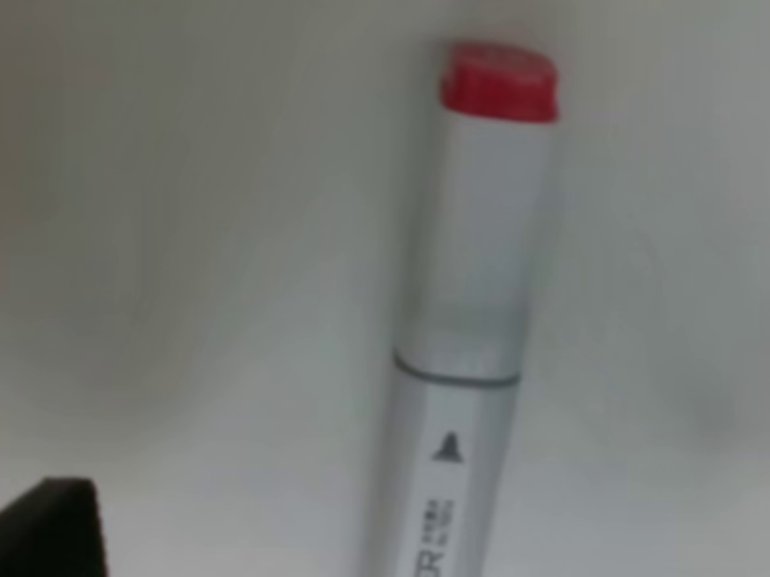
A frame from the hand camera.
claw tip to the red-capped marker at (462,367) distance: 2.0cm.
